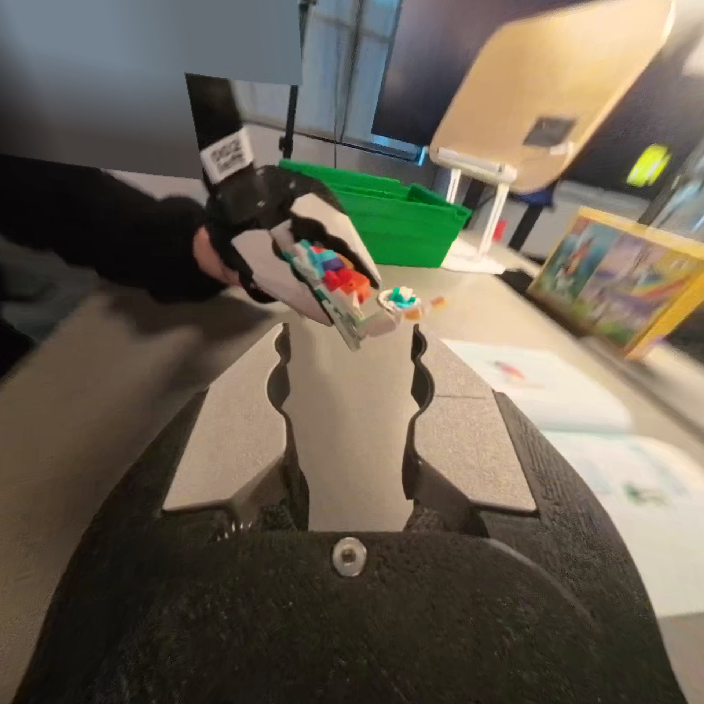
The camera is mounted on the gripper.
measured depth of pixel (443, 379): 0.097m
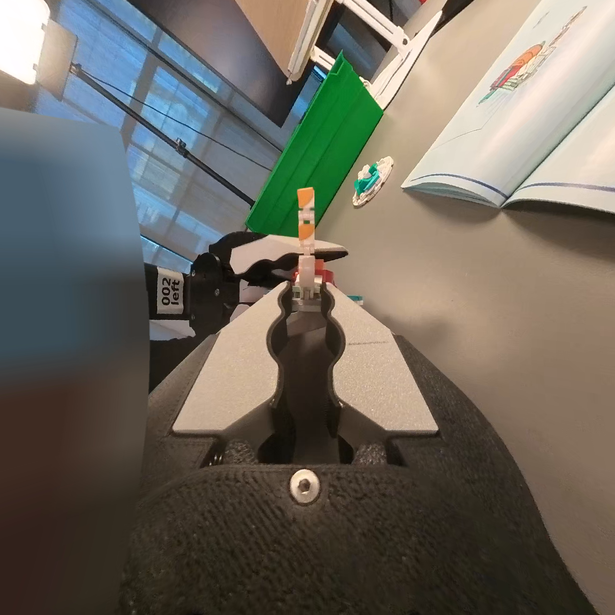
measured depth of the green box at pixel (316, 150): 0.400m
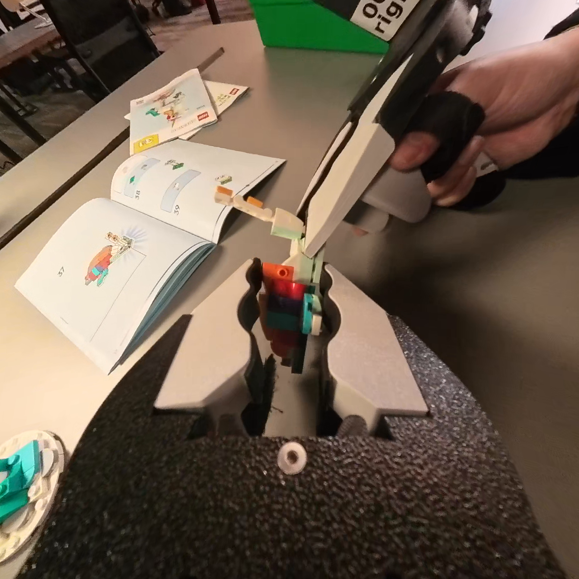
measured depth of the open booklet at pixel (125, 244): 0.217m
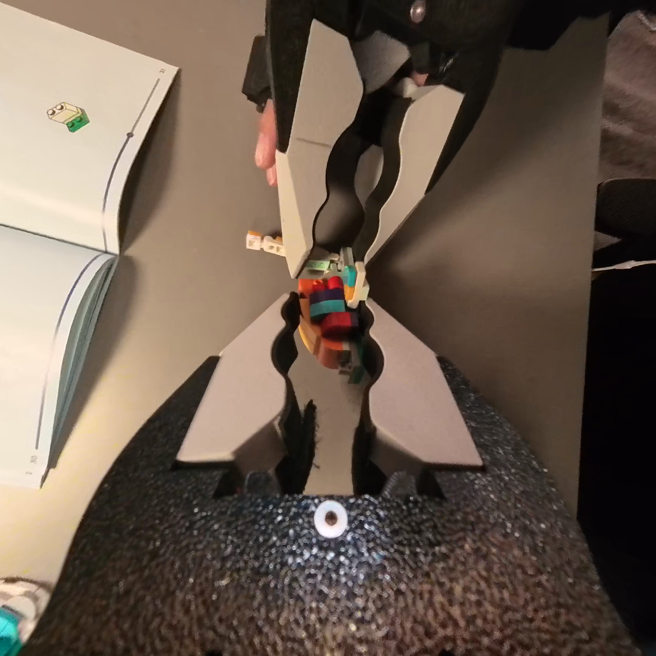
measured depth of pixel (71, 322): 0.135m
